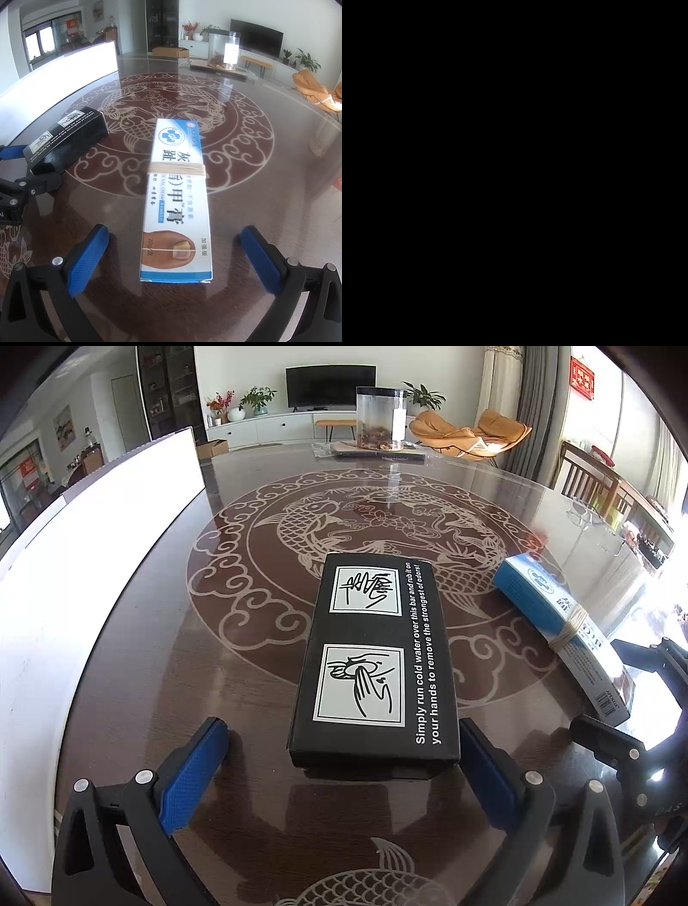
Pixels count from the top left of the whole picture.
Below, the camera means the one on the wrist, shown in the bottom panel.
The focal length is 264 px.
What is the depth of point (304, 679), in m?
0.089
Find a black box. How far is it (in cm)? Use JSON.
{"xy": [373, 657], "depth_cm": 9.4}
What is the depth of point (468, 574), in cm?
16.9
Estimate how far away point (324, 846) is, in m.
0.083
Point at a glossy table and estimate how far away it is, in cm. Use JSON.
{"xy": [214, 690], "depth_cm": 12.4}
